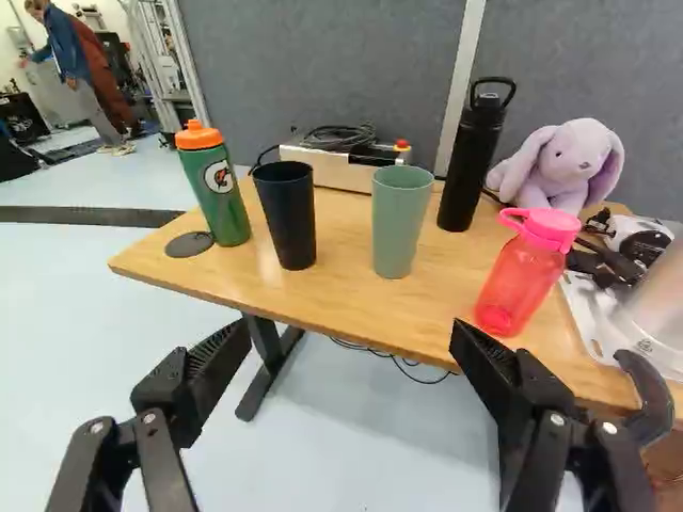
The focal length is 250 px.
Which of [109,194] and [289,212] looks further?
[109,194]

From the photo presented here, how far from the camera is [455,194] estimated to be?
1.599 feet

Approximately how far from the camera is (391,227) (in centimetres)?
36.2

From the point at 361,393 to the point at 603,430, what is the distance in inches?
33.92

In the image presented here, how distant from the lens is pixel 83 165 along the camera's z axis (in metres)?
2.741

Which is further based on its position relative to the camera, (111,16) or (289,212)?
(111,16)

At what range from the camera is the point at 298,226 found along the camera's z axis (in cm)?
38.4

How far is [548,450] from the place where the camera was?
0.090m

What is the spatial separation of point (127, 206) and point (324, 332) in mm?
2446

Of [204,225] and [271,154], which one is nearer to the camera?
[204,225]

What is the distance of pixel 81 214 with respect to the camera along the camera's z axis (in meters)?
1.892

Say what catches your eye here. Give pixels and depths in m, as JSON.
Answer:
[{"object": "light green cup", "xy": [401, 218], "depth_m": 0.348}, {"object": "black cup", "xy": [285, 216], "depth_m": 0.366}, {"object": "wooden table", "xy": [352, 293], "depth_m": 0.399}]

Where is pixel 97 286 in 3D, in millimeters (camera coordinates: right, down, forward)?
(-1325, 104, 1304)

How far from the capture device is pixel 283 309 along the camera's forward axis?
375 mm

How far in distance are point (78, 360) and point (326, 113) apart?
1328 mm

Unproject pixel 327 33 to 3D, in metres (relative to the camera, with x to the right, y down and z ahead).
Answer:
(-0.062, -0.597, 0.643)

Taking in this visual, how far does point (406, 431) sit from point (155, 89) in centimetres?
379.2

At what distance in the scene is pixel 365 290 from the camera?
404 millimetres
